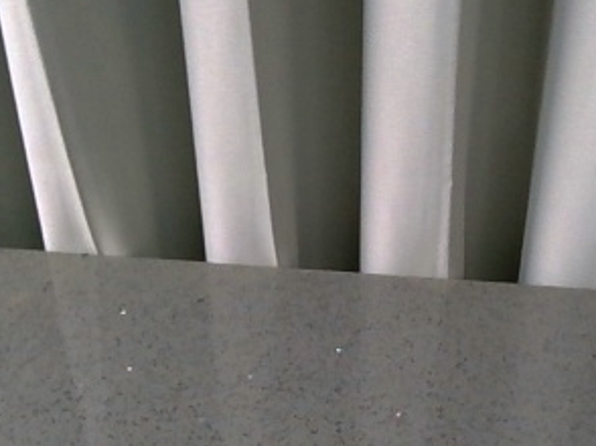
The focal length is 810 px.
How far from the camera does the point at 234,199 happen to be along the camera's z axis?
65.1 centimetres

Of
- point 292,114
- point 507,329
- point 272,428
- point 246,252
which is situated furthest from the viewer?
point 246,252

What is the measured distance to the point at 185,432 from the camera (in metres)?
0.482

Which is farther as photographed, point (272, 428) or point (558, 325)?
point (558, 325)

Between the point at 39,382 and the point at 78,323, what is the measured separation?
74 mm

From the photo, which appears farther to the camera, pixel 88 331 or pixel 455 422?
pixel 88 331

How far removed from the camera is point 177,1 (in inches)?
25.29

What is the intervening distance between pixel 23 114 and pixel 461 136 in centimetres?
32.8

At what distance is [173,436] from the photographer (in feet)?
1.571

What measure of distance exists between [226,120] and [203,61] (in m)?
0.044

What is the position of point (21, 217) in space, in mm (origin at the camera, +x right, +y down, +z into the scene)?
(-241, -2, 735)

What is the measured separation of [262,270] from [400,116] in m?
0.175

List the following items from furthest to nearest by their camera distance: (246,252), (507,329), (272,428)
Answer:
1. (246,252)
2. (507,329)
3. (272,428)

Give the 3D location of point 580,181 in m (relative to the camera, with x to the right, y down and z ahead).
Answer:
(0.212, -0.031, 0.598)

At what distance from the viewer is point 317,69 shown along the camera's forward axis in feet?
2.047

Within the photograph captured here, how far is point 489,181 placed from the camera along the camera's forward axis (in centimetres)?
63.7

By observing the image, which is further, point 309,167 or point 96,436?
point 309,167

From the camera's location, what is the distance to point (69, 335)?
587 millimetres

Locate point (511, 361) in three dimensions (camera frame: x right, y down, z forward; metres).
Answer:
(0.147, 0.095, 0.541)

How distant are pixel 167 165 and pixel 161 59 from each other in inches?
3.43

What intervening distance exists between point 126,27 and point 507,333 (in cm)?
36.1

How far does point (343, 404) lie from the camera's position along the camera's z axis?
50.2 cm

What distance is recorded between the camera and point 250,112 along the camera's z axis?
0.602 m
